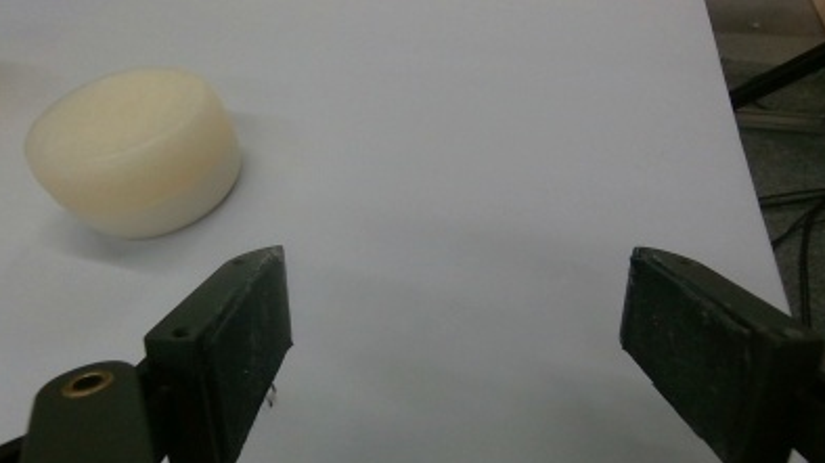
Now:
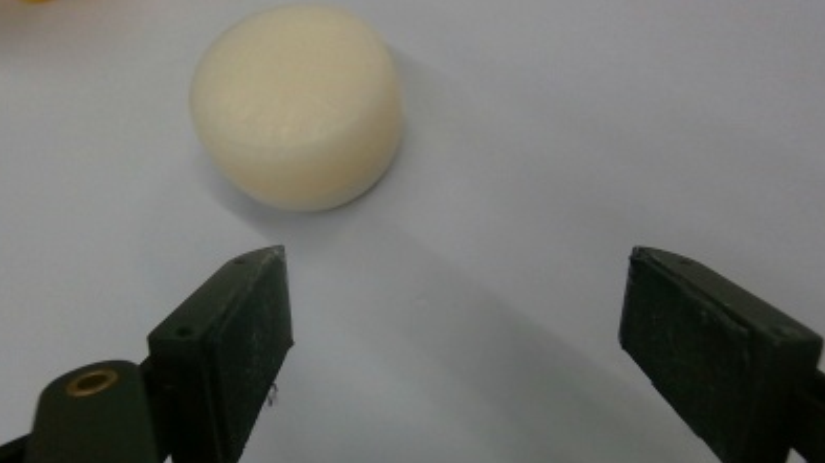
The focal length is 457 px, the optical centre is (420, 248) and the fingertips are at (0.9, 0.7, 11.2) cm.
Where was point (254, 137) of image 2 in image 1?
[95, 153]
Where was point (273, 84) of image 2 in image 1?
[112, 118]
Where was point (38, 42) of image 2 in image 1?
out of view
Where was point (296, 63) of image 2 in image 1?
[133, 101]
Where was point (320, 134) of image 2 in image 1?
[158, 140]
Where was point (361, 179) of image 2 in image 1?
[205, 185]
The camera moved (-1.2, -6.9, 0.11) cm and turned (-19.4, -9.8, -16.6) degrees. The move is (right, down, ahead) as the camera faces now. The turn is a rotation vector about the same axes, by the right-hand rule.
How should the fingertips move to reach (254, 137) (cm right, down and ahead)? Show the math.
Same point in image 1: (95, 153)
Lens distortion: small
Without the rotation = (95, 153) rotated by (19.4, 9.8, 16.6) degrees = (222, -96)
Disparity in y = -96 - 137 = -233 px
Pixels from centre = -96 - 248 = -344 px
Depth = (focal length * move down - pixels from centre * move ahead) / disparity = (457 * (-6.9) - (-344) * 0.11) / (-233) = (-3153.3 - (-37.84)) / (-233) = -3115.46 / (-233) = 13.4 cm
Right of the camera = (x - centre x) * depth / focal length = (254 - 420) * 13.4 / 457 = -4.9 cm
Down from the camera = (y - centre y) * depth / focal length = (137 - 248) * 13.4 / 457 = -3.3 cm
From the fingertips = (right, down, depth) - fingertips = (-4.9, -3.3, 13.4) - (0.9, 0.7, 11.2) = (-5.8, -4.0, 2.2) cm
Between the fingers? no
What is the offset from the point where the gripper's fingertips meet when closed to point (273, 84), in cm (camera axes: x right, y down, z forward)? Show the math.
Same point in image 1: (112, 118)
Lens distortion: small
Without the rotation = (112, 118) rotated by (19.4, 9.8, 16.6) degrees = (243, -137)
Disparity in y = -137 - 84 = -221 px
Pixels from centre = -137 - 248 = -385 px
Depth = (focal length * move down - pixels from centre * move ahead) / disparity = (457 * (-6.9) - (-385) * 0.11) / (-221) = (-3153.3 - (-42.35)) / (-221) = -3110.95 / (-221) = 14.1 cm
Right of the camera = (x - centre x) * depth / focal length = (273 - 420) * 14.1 / 457 = -4.5 cm
Down from the camera = (y - centre y) * depth / focal length = (84 - 248) * 14.1 / 457 = -5.1 cm
From the fingertips = (right, down, depth) - fingertips = (-4.5, -5.1, 14.1) - (0.9, 0.7, 11.2) = (-5.4, -5.8, 2.9) cm
Between the fingers? no
